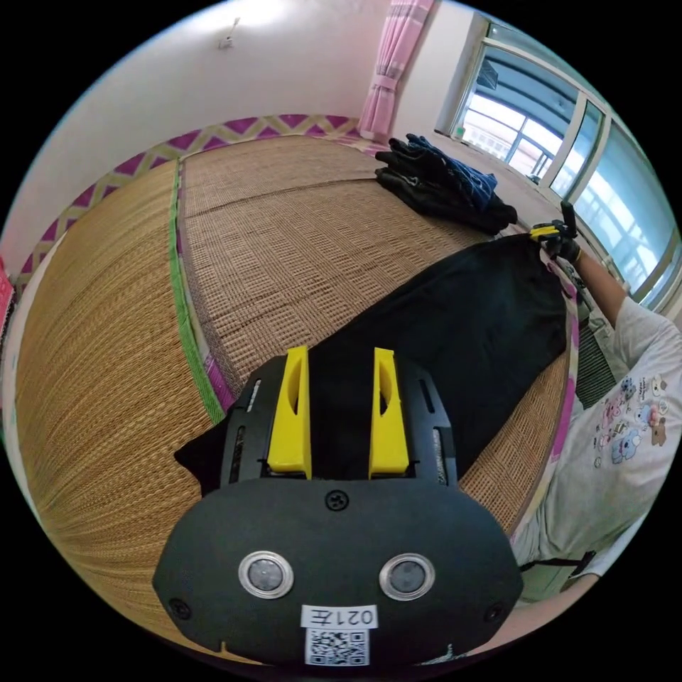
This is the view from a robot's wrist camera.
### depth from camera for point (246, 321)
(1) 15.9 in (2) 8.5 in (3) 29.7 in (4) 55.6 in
2

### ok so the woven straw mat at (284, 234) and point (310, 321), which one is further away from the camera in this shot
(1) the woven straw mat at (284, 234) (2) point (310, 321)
1

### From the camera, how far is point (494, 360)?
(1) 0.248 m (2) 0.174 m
1

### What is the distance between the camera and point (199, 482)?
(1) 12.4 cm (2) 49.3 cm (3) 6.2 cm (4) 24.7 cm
1

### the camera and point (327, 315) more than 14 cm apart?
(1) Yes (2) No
1

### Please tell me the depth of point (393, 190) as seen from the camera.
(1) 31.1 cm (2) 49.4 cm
2

